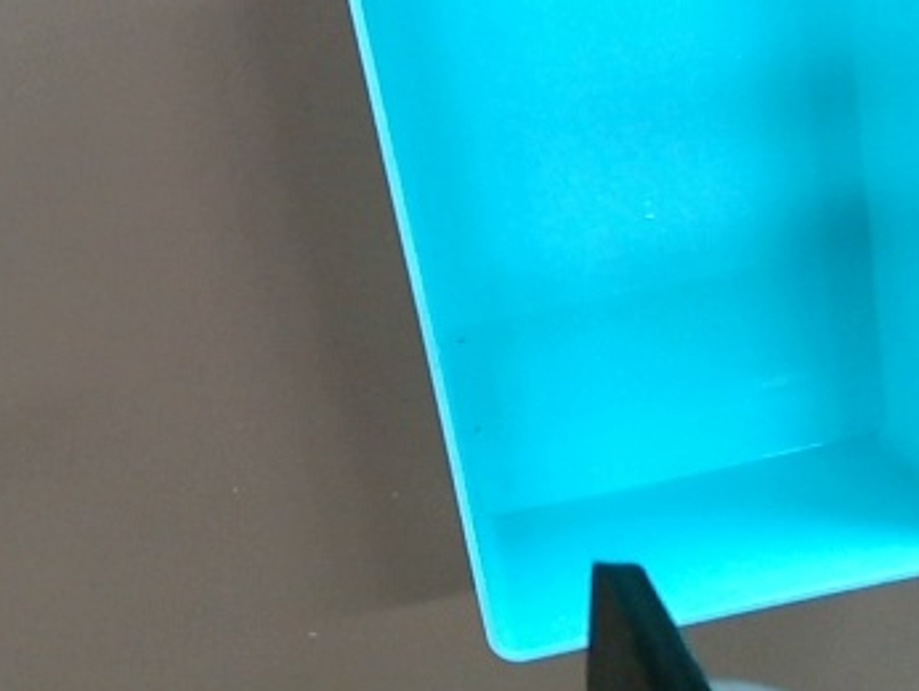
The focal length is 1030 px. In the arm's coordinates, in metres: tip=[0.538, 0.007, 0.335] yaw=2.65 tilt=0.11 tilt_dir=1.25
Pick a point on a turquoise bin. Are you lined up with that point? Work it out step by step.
Turquoise bin: at (691, 89)
Spot straight below the gripper: (321, 180)
Error right in the picture ≈ 0.177 m
Error up in the picture ≈ 0.040 m
Picture right, in the arm's axes = (cos(yaw), sin(yaw)) = (cos(2.65), sin(2.65)) = (-0.882, 0.472)
Picture up, in the arm's axes = (-sin(yaw), cos(yaw)) = (-0.472, -0.882)
Move = error right · picture right + error up · picture up = 0.177 · (-0.882, 0.472) + 0.040 · (-0.472, -0.882) = (-0.175, 0.048) m
Target = tip + move = (0.538, 0.007) + (-0.175, 0.048) = (0.363, 0.055) m
Length of the move = √((-0.175)² + 0.048²) = 0.181 m
Lined up (within 0.02 m)? 0.181 ≥ 0.02, so no
